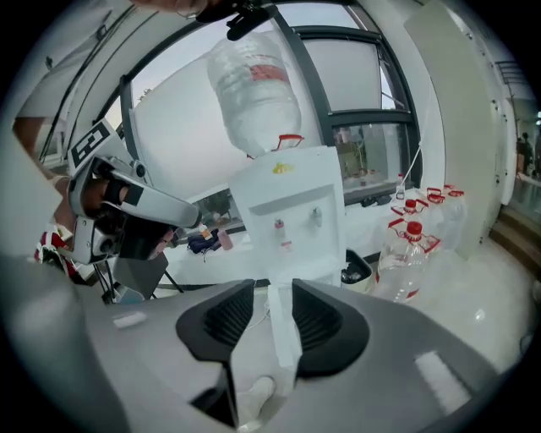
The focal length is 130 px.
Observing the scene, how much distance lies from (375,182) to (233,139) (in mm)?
1324

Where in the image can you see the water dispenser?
[288, 216]

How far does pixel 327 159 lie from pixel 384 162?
1219 mm

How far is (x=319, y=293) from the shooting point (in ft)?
0.259

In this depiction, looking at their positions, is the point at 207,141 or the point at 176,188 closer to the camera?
the point at 207,141

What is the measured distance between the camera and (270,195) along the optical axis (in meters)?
0.318

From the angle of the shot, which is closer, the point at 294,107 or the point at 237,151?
the point at 294,107

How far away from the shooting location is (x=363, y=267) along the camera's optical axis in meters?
0.614

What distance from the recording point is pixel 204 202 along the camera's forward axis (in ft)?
3.589

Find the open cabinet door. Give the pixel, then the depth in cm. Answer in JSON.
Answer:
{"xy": [281, 326], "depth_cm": 32.2}

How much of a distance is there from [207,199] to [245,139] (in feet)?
2.920

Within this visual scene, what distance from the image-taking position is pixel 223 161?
2.959 feet

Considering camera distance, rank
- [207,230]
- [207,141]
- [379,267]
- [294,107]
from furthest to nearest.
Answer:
[207,230]
[207,141]
[379,267]
[294,107]

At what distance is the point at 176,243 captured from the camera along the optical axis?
1.157 m

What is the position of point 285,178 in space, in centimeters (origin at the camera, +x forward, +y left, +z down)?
(30.3, -3.5, -9.3)

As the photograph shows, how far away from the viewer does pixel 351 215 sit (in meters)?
0.799

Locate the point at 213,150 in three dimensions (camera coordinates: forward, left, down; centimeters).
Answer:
(87.4, 44.1, -50.1)

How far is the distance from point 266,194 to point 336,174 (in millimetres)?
192

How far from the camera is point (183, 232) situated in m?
1.225
